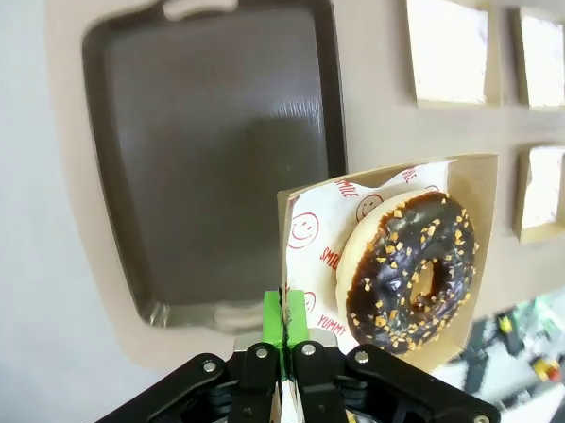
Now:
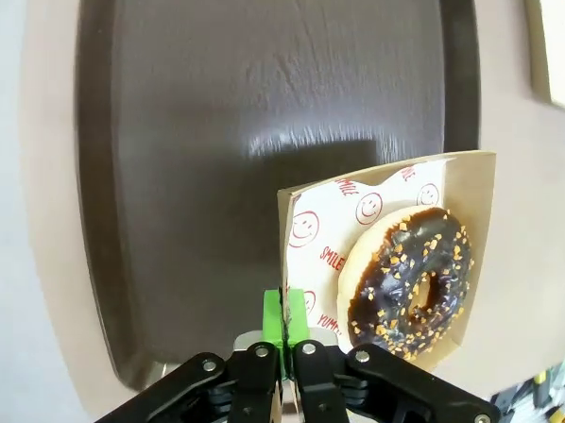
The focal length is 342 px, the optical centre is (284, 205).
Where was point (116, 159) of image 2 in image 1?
[125, 184]
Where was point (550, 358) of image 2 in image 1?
[482, 307]
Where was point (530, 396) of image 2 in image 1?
[502, 345]
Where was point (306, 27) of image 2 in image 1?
[223, 90]
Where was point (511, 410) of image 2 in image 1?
[485, 357]
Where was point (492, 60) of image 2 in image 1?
[371, 80]
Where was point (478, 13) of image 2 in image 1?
[357, 44]
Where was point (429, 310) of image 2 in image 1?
moved
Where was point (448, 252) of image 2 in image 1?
moved
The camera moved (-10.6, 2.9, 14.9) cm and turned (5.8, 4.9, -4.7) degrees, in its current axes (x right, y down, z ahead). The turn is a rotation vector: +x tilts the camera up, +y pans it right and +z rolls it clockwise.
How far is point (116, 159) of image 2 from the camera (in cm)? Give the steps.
In image 1: (125, 184)
Lens distortion: too large to triangulate
Estimated depth ≈ 22.4 cm
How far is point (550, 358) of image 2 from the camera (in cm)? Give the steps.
In image 1: (482, 307)
Lens distortion: too large to triangulate
Estimated depth ≈ 34.3 cm
